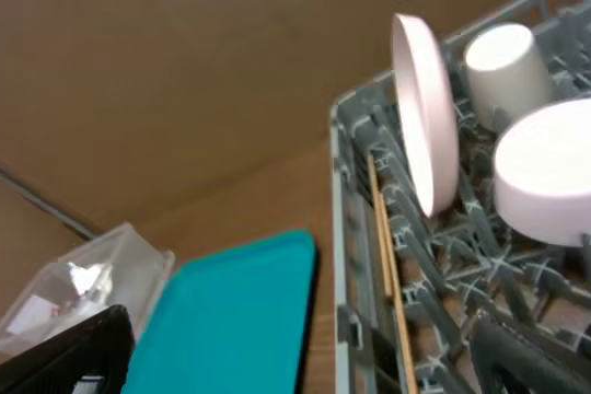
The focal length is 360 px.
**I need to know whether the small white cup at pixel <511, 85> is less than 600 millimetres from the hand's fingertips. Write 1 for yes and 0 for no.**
1

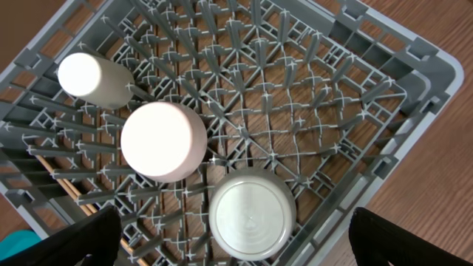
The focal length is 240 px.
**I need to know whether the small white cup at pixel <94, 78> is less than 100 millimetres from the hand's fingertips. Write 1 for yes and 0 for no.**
0

